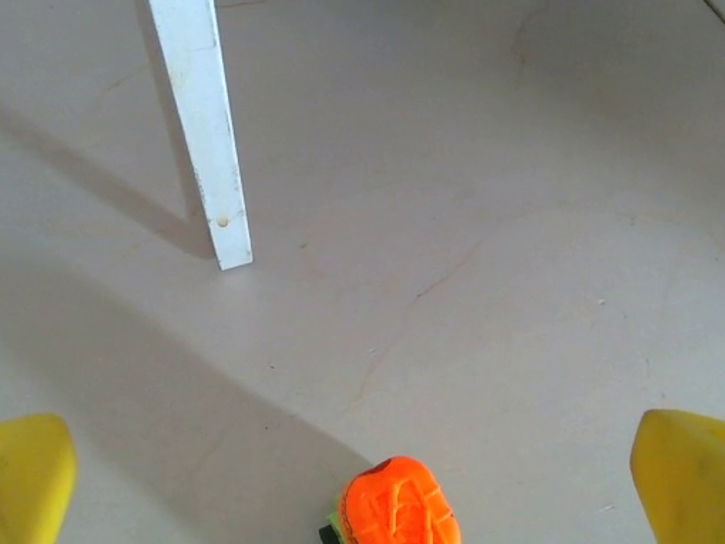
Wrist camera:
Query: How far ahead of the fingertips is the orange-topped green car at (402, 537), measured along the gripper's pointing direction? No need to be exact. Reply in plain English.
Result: In the pointing direction, the distance still to close between the jaws and the orange-topped green car at (402, 537) is 0.02 metres.
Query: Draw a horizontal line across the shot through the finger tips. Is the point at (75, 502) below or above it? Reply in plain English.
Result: The point at (75, 502) appears below the finger tips in the shot.
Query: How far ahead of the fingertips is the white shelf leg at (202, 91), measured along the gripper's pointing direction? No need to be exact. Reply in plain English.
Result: In the pointing direction, the distance still to close between the jaws and the white shelf leg at (202, 91) is 0.05 metres.
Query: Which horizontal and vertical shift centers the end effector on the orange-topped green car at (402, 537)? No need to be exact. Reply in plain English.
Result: Lining the jaws up with the orange-topped green car at (402, 537) requires a translation of 0.01 metres right and 0.05 metres down.
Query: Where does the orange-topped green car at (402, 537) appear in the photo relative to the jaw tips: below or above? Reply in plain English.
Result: The orange-topped green car at (402, 537) appears below the jaw tips in the photo.
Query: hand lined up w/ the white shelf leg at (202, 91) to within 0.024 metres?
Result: no
